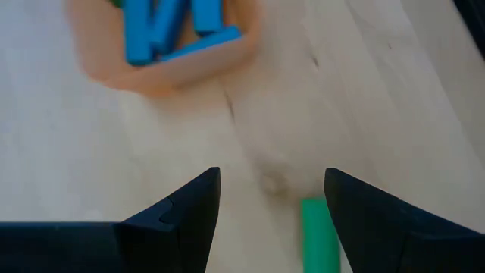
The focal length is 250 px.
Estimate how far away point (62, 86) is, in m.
0.233
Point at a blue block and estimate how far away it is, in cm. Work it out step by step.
Pixel: (229, 34)
Endpoints: (161, 59), (238, 30)
Span in the image = √((238 - 161)² + (59 - 30)²) = 82 px
Physical span ≈ 7.4 cm
Distance from the camera = focal length · physical span / span in the image = 250 · 7.4 / 82 = 22.6 cm
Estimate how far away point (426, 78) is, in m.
0.221
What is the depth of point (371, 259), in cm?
7.2
